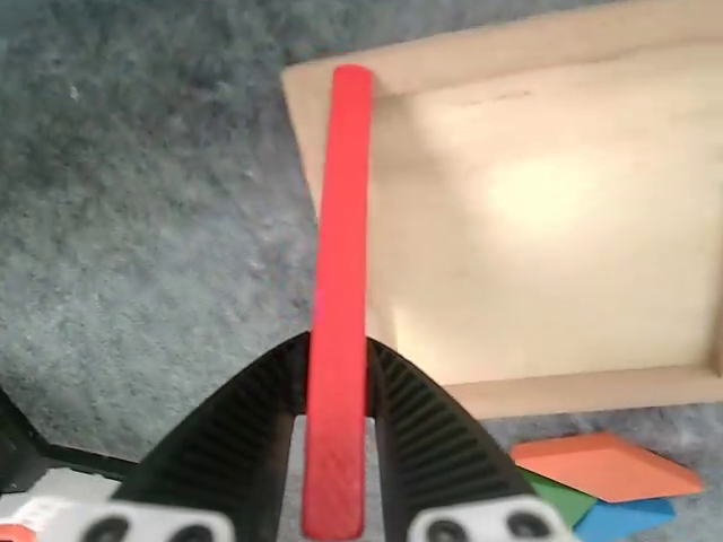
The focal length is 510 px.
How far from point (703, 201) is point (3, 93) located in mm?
194

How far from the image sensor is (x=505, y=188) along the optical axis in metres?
0.144

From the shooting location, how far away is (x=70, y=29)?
0.129 meters

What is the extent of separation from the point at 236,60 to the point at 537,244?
9.8cm

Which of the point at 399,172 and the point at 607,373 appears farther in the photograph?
the point at 607,373

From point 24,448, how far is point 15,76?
0.156 m

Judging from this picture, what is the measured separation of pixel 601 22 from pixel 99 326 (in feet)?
0.591

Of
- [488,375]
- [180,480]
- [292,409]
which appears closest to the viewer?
[180,480]

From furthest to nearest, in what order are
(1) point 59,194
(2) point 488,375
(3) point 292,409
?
(2) point 488,375, (1) point 59,194, (3) point 292,409

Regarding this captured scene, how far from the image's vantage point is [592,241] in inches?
5.90

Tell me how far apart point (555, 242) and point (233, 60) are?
102 millimetres

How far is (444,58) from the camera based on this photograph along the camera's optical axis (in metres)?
0.127

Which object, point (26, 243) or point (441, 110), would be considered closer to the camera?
point (441, 110)

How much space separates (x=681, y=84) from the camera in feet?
0.415

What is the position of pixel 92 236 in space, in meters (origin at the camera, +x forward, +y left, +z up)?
(0.161, 0.088, 0.011)

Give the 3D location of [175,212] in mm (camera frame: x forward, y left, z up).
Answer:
(155, 60, 18)

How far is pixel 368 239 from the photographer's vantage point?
155 millimetres

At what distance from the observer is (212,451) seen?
88 mm

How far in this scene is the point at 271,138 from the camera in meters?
0.141

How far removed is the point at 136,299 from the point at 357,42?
0.112m

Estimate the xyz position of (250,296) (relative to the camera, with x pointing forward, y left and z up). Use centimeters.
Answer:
(16.9, 4.1, -0.8)

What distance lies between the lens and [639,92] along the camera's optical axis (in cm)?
12.8

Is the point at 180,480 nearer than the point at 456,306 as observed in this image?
Yes
